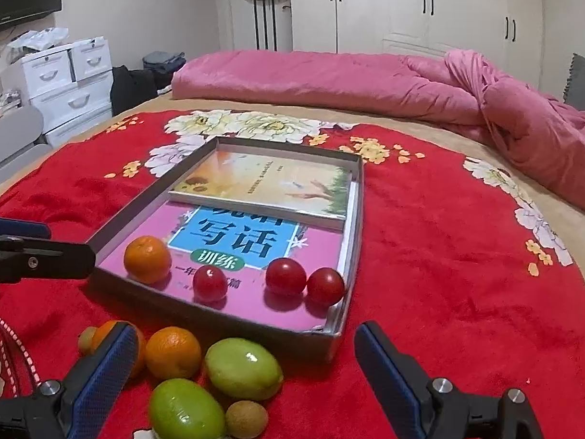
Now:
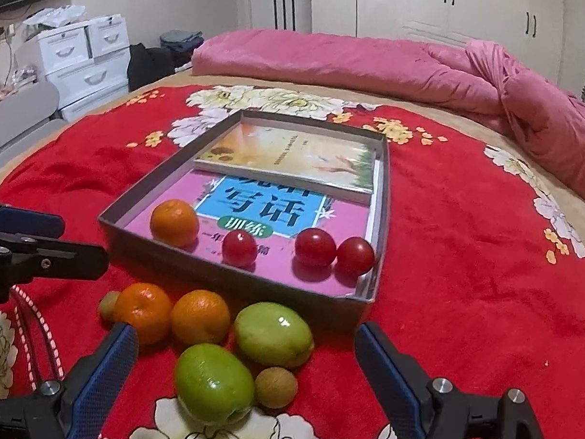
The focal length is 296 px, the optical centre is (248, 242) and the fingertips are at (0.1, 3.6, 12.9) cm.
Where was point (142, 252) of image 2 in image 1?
[116, 289]
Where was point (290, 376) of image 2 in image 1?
[260, 409]
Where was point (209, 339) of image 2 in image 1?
[181, 374]
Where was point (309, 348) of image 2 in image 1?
[278, 382]
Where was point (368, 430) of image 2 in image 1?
out of view
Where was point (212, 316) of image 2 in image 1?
[183, 352]
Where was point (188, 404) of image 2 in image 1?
[161, 436]
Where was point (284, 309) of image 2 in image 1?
[252, 344]
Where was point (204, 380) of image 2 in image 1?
[174, 415]
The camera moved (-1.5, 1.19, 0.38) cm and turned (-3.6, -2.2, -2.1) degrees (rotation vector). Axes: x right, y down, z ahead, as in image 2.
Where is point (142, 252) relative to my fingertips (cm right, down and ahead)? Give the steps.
Match in image 1: (116, 289)
Lens distortion: too large to triangulate
Estimated depth ~ 22.5 cm
Right of the camera ~ -8.4 cm
Down from the camera ~ 0.8 cm
Offset = (right, down, depth) - fingertips = (-8.4, 0.8, 22.5) - (0.1, 3.6, 12.9) = (-8.5, -2.8, 9.6) cm
Between the fingers? no
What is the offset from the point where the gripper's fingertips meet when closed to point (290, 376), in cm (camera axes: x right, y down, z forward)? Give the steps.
Match in image 1: (260, 409)
Lens distortion: too large to triangulate
Estimated depth ~ 15.6 cm
Right of the camera ~ 2.4 cm
Down from the camera ~ 7.7 cm
Offset = (right, down, depth) - fingertips = (2.4, 7.7, 15.6) - (0.1, 3.6, 12.9) = (2.3, 4.1, 2.7) cm
Between the fingers? no
